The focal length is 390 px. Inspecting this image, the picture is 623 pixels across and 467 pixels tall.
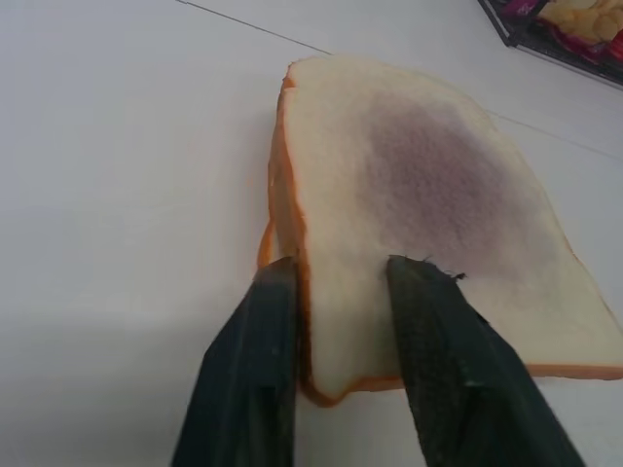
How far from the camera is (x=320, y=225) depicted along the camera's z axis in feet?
0.325

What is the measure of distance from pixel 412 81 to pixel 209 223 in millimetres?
98

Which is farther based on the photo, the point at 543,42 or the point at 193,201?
the point at 543,42

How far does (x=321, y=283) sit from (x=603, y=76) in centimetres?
53.0

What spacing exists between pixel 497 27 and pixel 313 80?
39.2 cm

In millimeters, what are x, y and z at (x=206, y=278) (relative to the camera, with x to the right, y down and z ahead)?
(-34, 14, 125)

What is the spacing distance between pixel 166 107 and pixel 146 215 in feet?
0.189

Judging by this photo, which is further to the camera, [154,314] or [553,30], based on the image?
[553,30]

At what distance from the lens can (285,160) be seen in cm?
10.9

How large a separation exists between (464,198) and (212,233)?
3.42 inches

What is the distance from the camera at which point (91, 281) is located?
0.114 m

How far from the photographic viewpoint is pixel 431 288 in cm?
7.6

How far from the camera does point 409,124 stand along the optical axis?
141 mm

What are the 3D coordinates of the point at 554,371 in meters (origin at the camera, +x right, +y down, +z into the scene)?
(0.070, 0.039, 0.110)

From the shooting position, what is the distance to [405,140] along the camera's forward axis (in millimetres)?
135

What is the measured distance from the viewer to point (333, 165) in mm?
115

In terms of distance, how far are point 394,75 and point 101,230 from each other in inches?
4.81

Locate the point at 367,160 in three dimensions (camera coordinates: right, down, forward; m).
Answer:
(0.018, -0.024, 0.122)

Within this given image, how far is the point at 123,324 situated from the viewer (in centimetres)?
11.0

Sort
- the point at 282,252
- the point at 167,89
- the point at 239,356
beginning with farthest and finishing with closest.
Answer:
the point at 167,89 → the point at 282,252 → the point at 239,356

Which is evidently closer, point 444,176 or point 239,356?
point 239,356

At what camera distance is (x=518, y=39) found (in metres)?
0.405

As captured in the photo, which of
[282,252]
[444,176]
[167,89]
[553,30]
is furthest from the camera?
[553,30]
